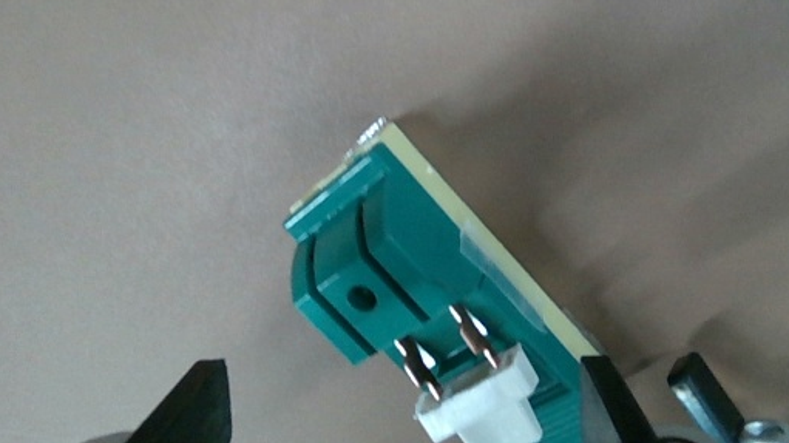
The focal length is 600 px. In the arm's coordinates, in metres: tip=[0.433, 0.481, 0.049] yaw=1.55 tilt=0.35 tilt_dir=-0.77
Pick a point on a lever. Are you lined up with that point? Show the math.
Lever: pixel (487, 411)
Going straight down, the gripper lands at: (418, 338)
Offset right in the image ≈ 0.021 m
Offset up in the image ≈ -0.019 m
Image right, in the arm's axes = (cos(yaw), sin(yaw)) = (cos(1.55), sin(1.55)) = (0.021, 1.000)
Image up, in the arm's axes = (-sin(yaw), cos(yaw)) = (-1.000, 0.021)
Move = offset right · image right + offset up · image up = 0.021 · (0.021, 1.000) + (-0.019) · (-1.000, 0.021) = (0.019, 0.021) m
Goal = tip + move = (0.433, 0.481) + (0.019, 0.021) = (0.452, 0.502) m
Length of the move = √(0.019² + 0.021²) = 0.028 m
Lined up (within 0.02 m)? 0.028 ≥ 0.02, so no
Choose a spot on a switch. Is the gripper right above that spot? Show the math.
Switch: pixel (411, 270)
Going straight down, the gripper lands at: (418, 338)
Offset right in the image ≈ -0.001 m
Offset up in the image ≈ 0.027 m
Image right, in the arm's axes = (cos(yaw), sin(yaw)) = (cos(1.55), sin(1.55)) = (0.021, 1.000)
Image up, in the arm's axes = (-sin(yaw), cos(yaw)) = (-1.000, 0.021)
Move = offset right · image right + offset up · image up = -0.001 · (0.021, 1.000) + 0.027 · (-1.000, 0.021) = (-0.027, 0.000) m
Goal = tip + move = (0.433, 0.481) + (-0.027, 0.000) = (0.406, 0.481) m
Length of the move = √((-0.027)² + 0.000²) = 0.027 m
Lined up (within 0.02 m)? 0.027 ≥ 0.02, so no
